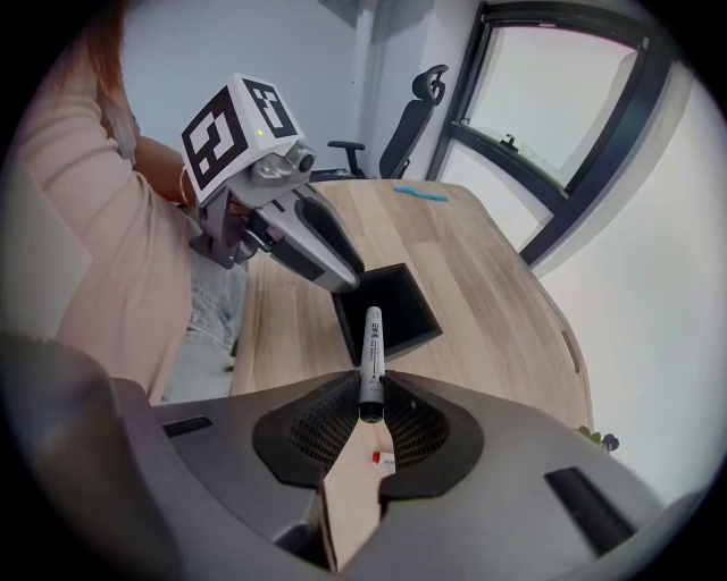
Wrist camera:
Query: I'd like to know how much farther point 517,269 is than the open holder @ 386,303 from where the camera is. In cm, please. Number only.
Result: 16.6
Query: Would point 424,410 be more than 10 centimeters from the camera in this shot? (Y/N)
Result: N
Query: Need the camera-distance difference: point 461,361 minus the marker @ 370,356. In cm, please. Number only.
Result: 13.4
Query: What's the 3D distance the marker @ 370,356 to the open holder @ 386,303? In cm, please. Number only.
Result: 10.6
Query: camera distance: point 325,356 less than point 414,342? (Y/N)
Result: N
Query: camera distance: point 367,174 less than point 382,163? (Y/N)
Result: N
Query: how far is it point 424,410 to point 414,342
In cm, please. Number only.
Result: 8.1
